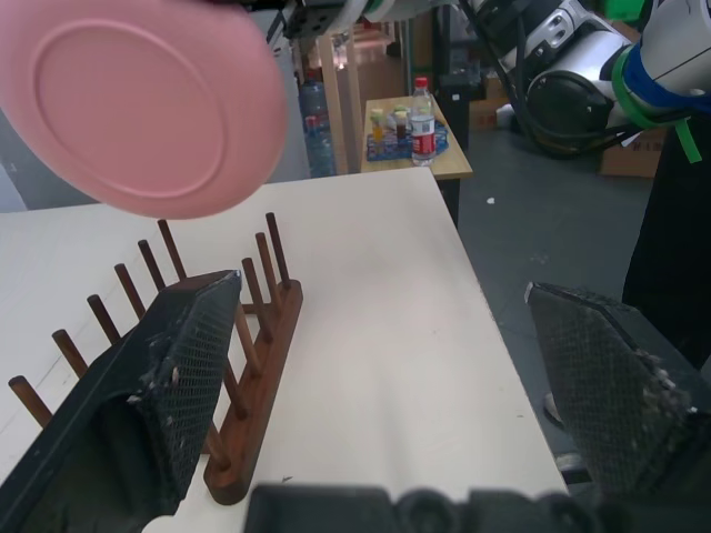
How far is point column 597, row 331 from me, looking through this camera? Answer: 8 cm
Does the gap between the lens and point column 691, row 390 exceed 3 cm? Answer: yes
For this image, determine the depth of point column 261, row 443. Answer: 28 cm
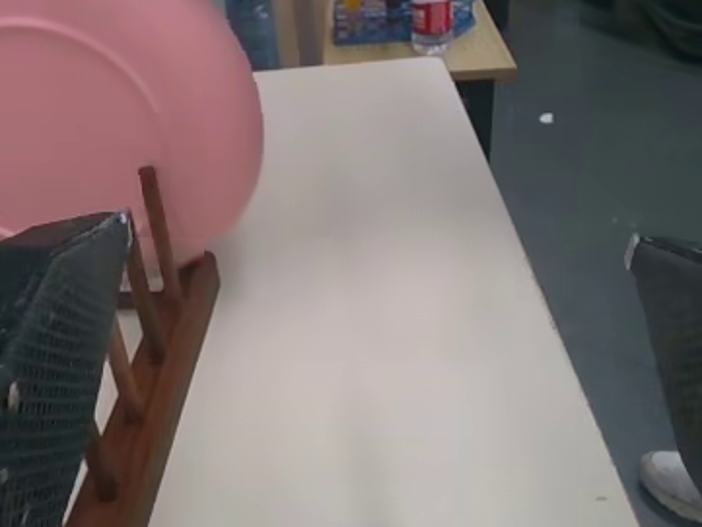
How far is point column 14, row 26 from me, looking through this camera? Answer: 29 cm
Does the gap between the lens and point column 403, row 201 exceed 90 cm? Answer: no
For this image, determine the depth of point column 411, row 352. Answer: 36 cm
